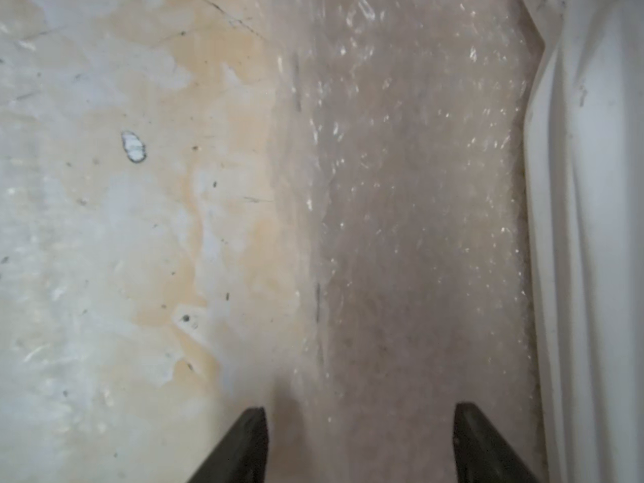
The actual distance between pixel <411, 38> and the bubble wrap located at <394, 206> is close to 0.059 metres.
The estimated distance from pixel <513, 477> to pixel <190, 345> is 0.093 metres.
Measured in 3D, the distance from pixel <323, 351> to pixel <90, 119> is 0.097 metres.
